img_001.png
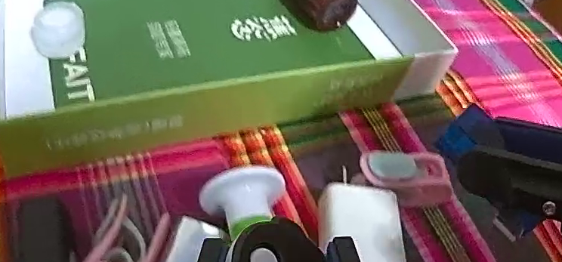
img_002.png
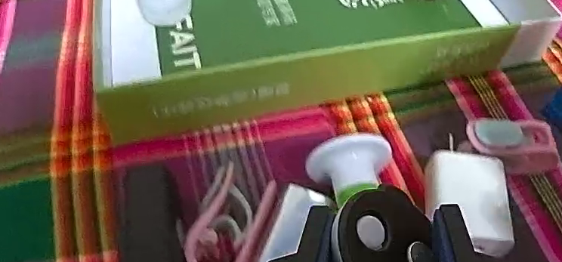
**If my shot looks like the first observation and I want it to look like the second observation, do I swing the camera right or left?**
left

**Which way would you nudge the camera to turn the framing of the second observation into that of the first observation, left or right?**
right

